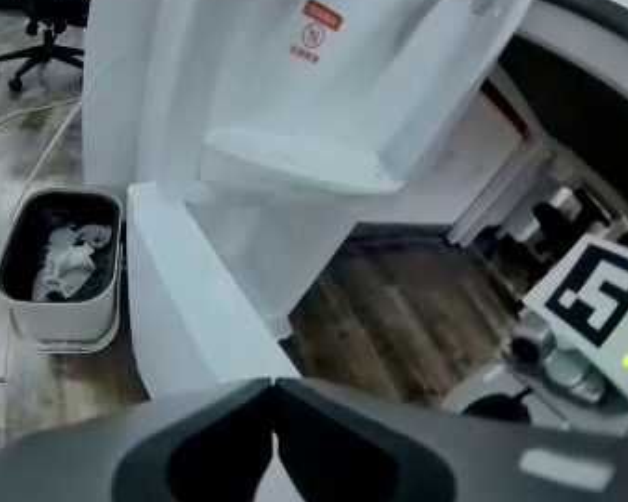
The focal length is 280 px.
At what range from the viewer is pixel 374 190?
0.855 ft

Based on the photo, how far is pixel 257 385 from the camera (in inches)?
3.93

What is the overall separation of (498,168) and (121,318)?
152.1 cm

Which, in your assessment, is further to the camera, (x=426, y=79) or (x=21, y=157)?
(x=21, y=157)

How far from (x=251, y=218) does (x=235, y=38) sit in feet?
1.371

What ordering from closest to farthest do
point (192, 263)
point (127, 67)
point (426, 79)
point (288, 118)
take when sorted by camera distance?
1. point (192, 263)
2. point (288, 118)
3. point (426, 79)
4. point (127, 67)

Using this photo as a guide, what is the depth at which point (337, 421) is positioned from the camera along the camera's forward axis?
73 millimetres

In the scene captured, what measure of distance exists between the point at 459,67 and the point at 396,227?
905mm

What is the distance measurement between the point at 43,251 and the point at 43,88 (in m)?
1.218

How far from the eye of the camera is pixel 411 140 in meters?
0.312

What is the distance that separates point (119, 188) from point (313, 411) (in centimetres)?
53.7

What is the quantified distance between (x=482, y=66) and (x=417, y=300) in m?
0.831

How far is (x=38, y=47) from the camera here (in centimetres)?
81.1

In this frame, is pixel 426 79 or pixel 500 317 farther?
pixel 500 317

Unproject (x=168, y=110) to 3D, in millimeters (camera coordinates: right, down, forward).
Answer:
(-91, -91, 151)

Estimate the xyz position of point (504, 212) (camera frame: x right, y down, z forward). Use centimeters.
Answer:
(119.2, -22.5, 162.3)

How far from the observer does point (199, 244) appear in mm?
192

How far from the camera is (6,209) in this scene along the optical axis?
1.536ft

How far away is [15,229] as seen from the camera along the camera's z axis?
0.947 feet

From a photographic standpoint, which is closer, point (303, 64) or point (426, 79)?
point (303, 64)

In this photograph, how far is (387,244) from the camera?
112.7 centimetres

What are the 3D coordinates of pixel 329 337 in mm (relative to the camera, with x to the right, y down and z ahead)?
(43, 218, 701)

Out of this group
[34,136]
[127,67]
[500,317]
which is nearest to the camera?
[127,67]
